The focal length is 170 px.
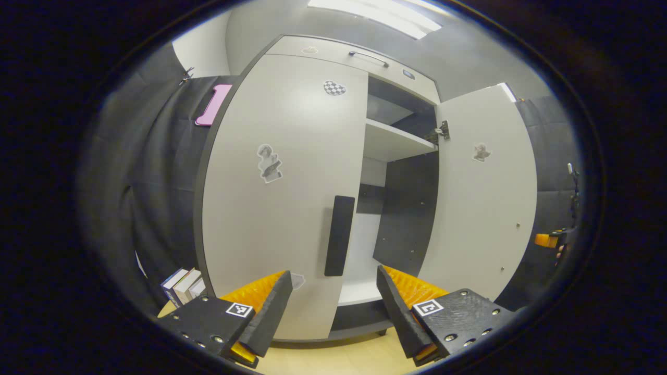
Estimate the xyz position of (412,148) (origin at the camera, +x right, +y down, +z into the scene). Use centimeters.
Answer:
(23.3, -13.6, 43.3)

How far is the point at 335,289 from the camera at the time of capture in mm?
278

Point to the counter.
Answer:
(333,359)

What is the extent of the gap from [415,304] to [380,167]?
618mm

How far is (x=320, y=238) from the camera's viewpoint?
270 mm

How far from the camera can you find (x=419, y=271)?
0.38 metres

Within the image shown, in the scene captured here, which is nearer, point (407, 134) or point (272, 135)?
point (272, 135)

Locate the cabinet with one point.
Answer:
(333, 52)

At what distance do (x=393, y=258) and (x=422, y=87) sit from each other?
65.9cm

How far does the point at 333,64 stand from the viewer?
0.900 feet

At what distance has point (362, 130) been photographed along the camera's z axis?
0.29 meters

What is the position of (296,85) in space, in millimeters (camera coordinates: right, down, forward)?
(-69, -226, 252)

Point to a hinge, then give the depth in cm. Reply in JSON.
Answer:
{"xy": [443, 130], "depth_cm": 35.9}

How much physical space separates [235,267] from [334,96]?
1.324ft

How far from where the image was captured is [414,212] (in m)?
0.47

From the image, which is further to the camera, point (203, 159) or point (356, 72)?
point (356, 72)

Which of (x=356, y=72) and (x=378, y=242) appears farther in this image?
(x=378, y=242)

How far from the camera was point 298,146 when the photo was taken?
0.847 ft

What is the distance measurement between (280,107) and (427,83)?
488 mm

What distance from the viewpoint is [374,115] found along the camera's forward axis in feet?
1.85
